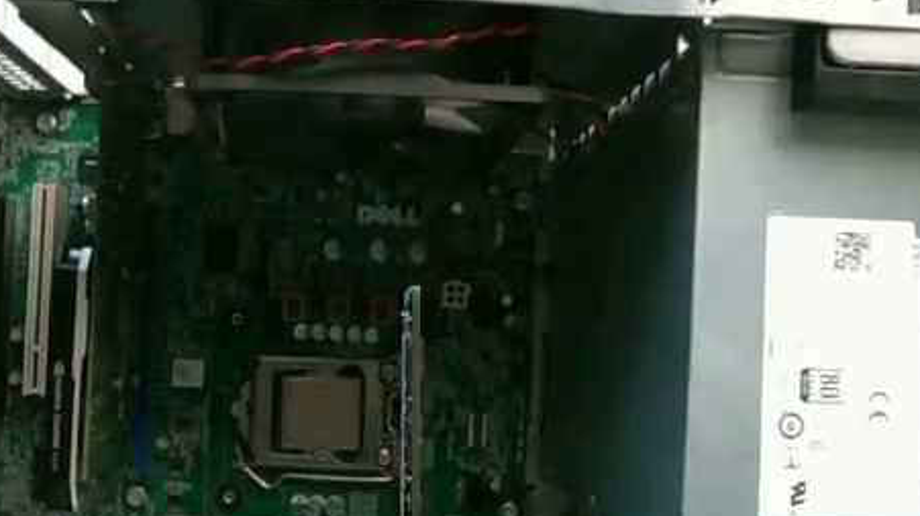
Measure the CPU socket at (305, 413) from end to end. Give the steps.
Actual span ~ 5.4 cm
Edge pixels: (252, 411), (382, 418)
Span in pixels = sqrt((382 - 252)**2 + (418 - 411)**2) = 130 px
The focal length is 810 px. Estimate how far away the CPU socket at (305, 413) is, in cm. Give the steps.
Distance = focal length * actual span / span in pixels = 810 * 5.4 / 130 = 33.6 cm
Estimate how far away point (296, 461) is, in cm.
33.9
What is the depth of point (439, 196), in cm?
34.5
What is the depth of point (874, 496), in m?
0.203
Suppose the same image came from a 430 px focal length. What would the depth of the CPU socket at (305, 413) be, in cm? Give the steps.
Distance = focal length * actual span / span in pixels = 430 * 5.4 / 130 = 17.9 cm
